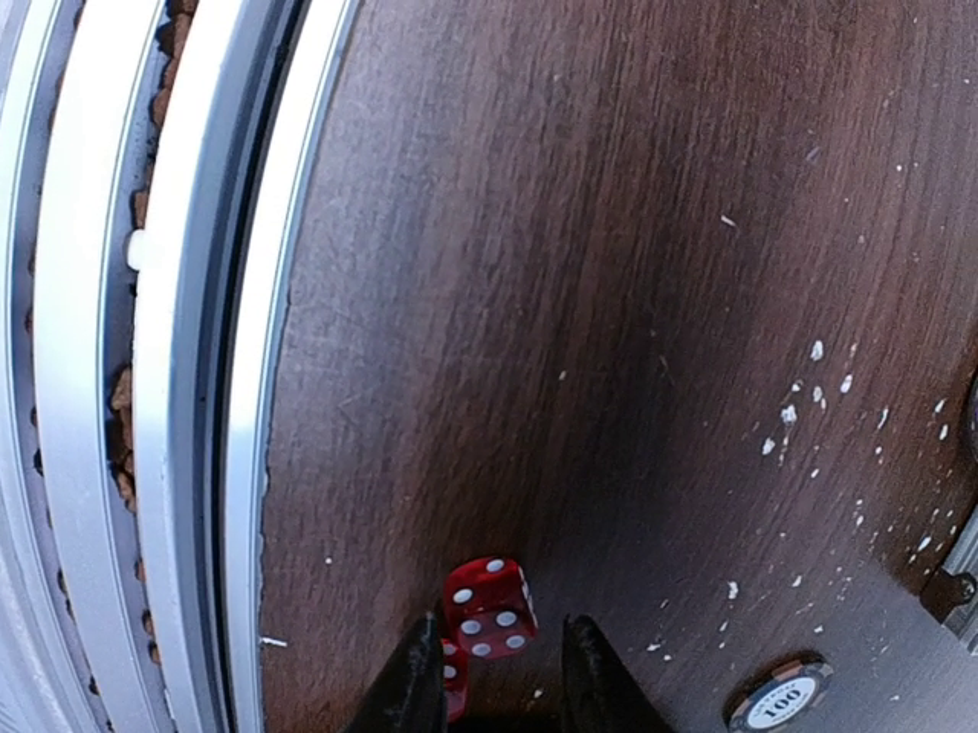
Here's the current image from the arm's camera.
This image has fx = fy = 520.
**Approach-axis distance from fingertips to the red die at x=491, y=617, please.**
Roughly 7 mm.

